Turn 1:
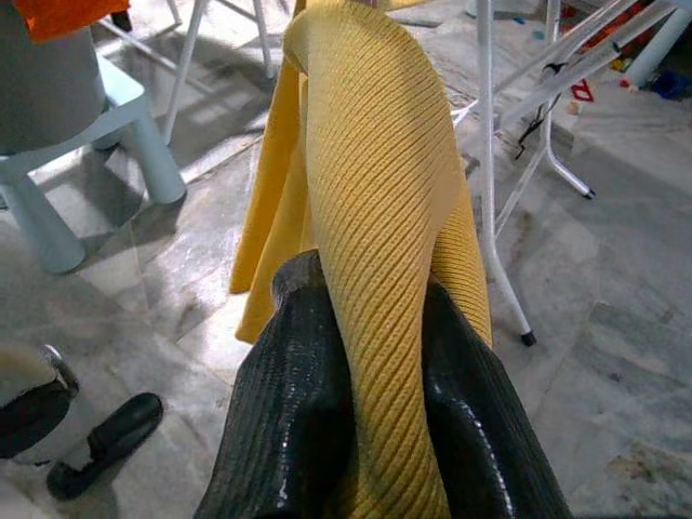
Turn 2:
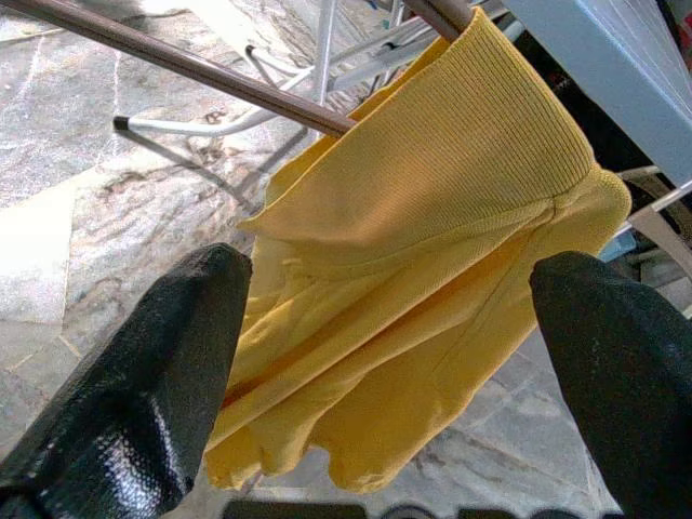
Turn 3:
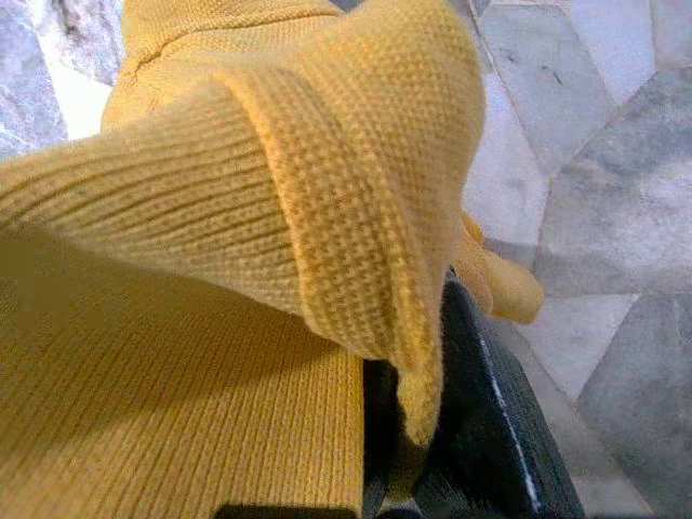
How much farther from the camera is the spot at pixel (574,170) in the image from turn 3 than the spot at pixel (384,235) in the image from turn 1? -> 57.4 centimeters.
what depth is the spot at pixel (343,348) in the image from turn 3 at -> 6.6 centimeters.
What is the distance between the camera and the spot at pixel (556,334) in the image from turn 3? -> 64.0 centimeters.
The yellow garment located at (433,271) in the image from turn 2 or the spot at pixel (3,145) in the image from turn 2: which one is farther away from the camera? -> The spot at pixel (3,145) in the image from turn 2.
